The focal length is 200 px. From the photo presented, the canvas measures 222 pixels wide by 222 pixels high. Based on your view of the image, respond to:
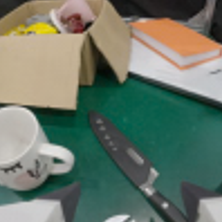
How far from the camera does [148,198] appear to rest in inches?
9.03

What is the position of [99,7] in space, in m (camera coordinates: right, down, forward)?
(-0.034, -0.275, 0.474)

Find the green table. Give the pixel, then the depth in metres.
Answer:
(211, 140), 0.297 metres

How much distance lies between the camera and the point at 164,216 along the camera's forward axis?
211mm

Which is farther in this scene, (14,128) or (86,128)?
(86,128)

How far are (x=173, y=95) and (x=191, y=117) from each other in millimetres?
67

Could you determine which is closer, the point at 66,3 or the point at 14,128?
the point at 14,128

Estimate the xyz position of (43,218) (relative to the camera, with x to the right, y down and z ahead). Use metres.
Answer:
(-0.035, 0.057, 0.086)

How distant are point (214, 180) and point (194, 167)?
38 millimetres

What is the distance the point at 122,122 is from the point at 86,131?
63 millimetres

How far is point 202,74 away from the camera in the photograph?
39.8 cm

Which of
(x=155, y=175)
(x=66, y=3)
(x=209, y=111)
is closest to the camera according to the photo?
(x=155, y=175)

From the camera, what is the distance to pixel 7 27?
0.426 m

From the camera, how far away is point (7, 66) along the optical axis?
1.005 feet

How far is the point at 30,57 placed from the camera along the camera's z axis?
0.307 metres

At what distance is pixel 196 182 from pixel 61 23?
46.3cm

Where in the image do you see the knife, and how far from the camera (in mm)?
[140,171], 257 mm

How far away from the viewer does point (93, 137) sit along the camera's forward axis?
0.311 metres

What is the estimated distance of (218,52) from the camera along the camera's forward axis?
1.434 ft
